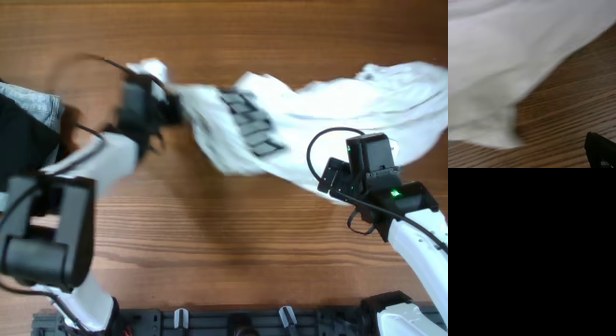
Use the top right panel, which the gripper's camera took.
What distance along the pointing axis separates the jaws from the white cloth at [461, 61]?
10.4 cm.
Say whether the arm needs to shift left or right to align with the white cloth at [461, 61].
Left.
